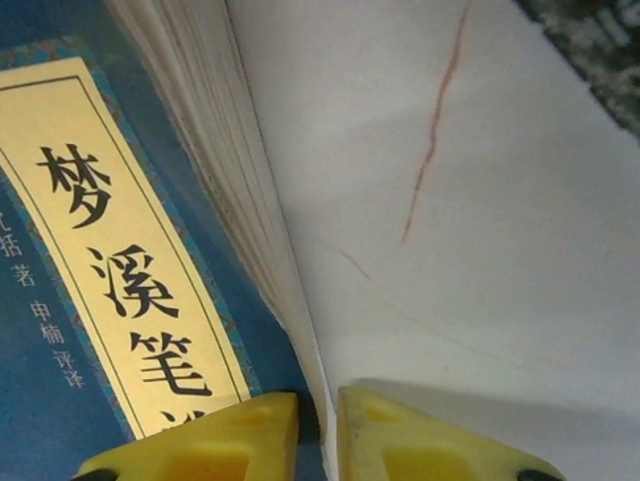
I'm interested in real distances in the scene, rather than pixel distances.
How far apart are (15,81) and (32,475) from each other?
0.10 metres

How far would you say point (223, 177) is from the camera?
0.235ft

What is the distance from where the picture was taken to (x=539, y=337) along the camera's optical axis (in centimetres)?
8.0

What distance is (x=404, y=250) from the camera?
8.0cm

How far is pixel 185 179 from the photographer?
73 millimetres

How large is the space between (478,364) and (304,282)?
3.2 centimetres

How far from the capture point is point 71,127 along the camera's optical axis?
73 mm

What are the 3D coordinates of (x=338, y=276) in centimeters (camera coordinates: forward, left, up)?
(8.5, -0.3, -0.6)

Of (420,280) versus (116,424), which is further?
(116,424)

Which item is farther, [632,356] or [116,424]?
[116,424]

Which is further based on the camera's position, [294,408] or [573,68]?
[294,408]

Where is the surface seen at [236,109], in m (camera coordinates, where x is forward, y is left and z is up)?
(0.071, 0.012, 0.018)

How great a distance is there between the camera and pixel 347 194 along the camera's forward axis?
78 mm

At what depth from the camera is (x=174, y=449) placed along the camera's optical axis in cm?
7.1

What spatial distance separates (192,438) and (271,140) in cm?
4.4

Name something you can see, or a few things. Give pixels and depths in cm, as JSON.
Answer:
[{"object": "book", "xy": [89, 255], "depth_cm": 8.4}]

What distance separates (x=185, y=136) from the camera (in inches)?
2.73
